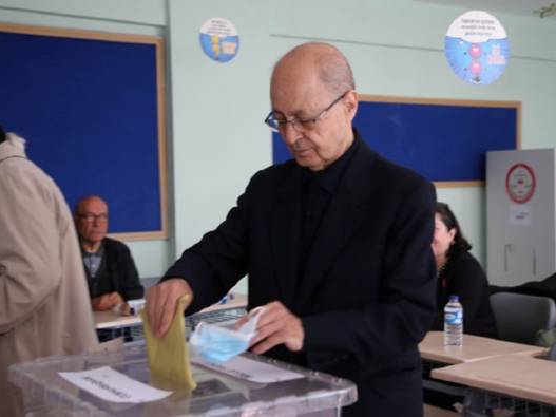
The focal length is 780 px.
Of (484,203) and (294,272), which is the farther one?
(484,203)

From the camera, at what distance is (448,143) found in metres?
7.43

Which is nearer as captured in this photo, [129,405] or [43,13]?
[129,405]

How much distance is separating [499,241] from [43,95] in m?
4.58

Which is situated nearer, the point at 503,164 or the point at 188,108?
the point at 188,108

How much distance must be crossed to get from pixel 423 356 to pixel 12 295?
195 centimetres

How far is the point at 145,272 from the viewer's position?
5712 mm

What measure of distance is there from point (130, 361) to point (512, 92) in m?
7.17

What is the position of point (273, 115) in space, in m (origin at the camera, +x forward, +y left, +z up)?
(1.42, 0.01, 0.17)

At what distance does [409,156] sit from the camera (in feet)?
23.6

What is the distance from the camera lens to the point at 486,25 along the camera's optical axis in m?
4.55

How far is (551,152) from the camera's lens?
712 centimetres

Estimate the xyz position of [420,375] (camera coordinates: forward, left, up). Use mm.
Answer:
(1503, -276, -323)

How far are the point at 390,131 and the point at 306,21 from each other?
133 centimetres

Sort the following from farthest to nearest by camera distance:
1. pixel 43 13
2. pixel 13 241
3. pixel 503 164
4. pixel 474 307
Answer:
pixel 503 164 > pixel 43 13 > pixel 474 307 > pixel 13 241

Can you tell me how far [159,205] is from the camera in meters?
5.71

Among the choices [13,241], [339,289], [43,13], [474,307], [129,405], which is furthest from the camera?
[43,13]

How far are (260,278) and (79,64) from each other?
4181mm

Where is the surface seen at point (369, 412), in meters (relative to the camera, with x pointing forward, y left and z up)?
(1.43, -0.17, -0.37)

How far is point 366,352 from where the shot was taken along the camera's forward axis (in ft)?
4.30

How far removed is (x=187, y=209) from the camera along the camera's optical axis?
18.8ft

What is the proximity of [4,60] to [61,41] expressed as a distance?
0.41 m

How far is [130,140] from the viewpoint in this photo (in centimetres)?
559
